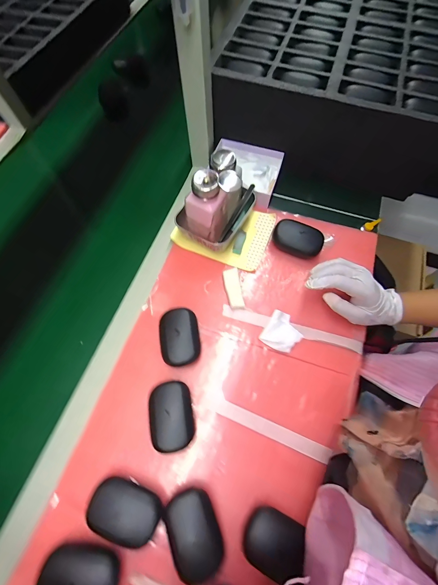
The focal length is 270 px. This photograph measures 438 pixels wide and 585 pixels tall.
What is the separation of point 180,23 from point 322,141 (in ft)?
0.950

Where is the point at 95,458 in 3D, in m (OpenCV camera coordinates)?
(-0.166, 0.223, 0.368)

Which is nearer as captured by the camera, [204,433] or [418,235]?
[204,433]

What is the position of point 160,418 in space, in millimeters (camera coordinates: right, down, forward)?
(-74, 161, 350)

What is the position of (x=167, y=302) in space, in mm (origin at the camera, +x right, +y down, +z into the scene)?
(-84, 16, 445)

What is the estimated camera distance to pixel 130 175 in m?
0.721

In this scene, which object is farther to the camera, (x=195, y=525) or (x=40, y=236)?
(x=40, y=236)

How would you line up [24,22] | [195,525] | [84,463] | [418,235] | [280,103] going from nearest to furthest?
[195,525] < [84,463] < [280,103] < [24,22] < [418,235]

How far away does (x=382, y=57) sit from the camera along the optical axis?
0.473 meters

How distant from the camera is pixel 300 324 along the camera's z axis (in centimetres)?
43.1

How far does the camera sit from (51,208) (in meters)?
0.749

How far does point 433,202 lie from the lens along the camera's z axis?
2.984 ft

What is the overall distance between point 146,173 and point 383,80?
520 mm

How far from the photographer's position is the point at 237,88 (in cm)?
45.6

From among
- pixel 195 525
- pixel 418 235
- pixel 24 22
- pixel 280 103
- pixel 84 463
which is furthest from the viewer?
pixel 418 235

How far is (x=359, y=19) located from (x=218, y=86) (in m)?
0.316

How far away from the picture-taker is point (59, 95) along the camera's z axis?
61.4 centimetres

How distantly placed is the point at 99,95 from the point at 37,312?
1.930ft

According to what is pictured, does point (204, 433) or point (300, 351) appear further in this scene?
point (300, 351)

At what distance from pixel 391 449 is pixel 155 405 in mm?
261

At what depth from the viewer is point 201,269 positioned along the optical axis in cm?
46.8

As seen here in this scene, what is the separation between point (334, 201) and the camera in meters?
0.537

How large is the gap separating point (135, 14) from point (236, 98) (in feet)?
2.275
